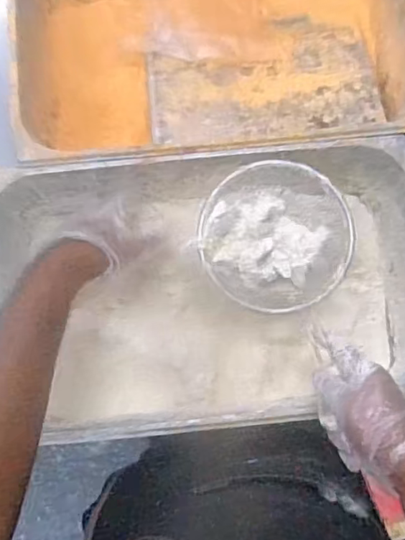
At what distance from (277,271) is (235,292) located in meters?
0.056

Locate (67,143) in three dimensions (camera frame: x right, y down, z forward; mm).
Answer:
(-194, -182, 786)

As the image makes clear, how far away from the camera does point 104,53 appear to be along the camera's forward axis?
0.818 metres

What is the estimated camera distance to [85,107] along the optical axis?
80.8 centimetres

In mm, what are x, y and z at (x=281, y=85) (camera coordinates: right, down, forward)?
(115, -267, 768)

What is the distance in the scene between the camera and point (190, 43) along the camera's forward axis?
782 mm

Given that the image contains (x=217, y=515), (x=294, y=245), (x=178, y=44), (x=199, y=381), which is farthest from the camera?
(x=178, y=44)

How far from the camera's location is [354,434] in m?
0.499

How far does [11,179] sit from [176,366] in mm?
308

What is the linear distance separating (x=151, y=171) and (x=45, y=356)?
11.36 inches

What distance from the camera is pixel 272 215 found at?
1.998ft

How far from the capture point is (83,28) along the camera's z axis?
32.06 inches

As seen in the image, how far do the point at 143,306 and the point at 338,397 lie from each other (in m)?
0.305

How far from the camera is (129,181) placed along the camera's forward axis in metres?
0.706

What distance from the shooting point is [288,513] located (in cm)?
47.2

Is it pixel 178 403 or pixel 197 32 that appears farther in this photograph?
pixel 197 32

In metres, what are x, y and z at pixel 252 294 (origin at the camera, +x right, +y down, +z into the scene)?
(0.058, 0.028, 0.613)

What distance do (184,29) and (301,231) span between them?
375 mm

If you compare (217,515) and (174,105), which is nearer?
(217,515)

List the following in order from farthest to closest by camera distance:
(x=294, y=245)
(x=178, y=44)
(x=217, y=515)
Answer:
(x=178, y=44) → (x=294, y=245) → (x=217, y=515)

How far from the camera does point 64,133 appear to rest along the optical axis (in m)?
0.784

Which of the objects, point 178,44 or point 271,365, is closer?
point 271,365

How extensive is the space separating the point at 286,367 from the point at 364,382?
19.3 centimetres
